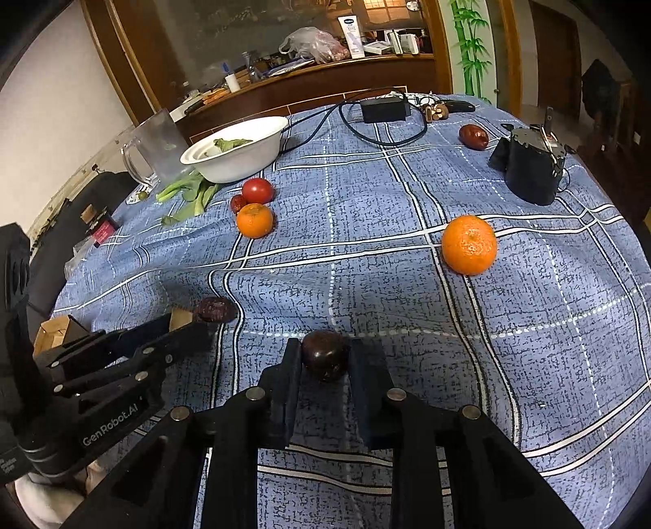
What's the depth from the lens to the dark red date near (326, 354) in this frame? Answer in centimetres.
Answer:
11.3
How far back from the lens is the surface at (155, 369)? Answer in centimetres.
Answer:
9.7
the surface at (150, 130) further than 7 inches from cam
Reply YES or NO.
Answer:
YES
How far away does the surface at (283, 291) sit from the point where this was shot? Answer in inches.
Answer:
5.6
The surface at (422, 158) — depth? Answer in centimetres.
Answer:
22.6
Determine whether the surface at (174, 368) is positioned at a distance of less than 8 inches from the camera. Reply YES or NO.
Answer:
YES
